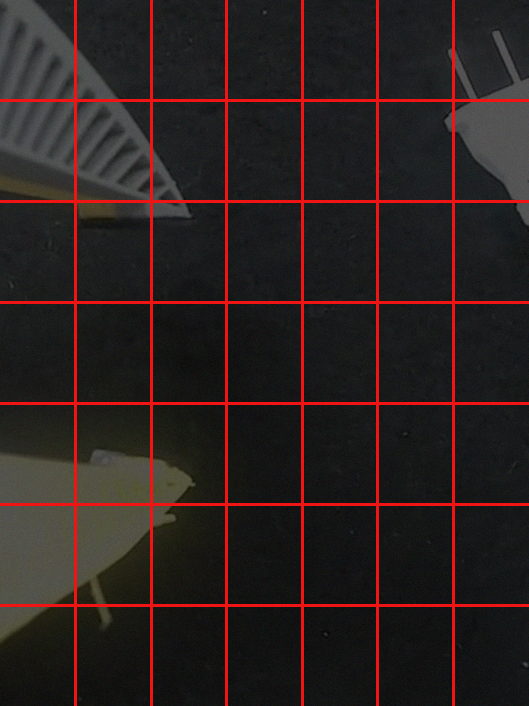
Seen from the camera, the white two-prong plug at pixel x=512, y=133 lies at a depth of 16.7 centimeters.
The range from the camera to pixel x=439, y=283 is 17.9 centimeters.
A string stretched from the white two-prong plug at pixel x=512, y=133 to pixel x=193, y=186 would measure 8.2 centimeters.
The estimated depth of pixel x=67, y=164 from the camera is 9.5 centimeters.
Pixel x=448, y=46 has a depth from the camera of 17.8 centimeters.
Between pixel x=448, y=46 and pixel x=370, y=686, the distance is 17.0 centimeters.
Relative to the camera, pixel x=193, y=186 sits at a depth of 17.0 centimeters.
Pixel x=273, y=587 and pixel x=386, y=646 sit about 3.3 centimeters from each other.
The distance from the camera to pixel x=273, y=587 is 17.6 centimeters.
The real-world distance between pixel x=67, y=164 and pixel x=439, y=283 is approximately 11.4 centimeters.
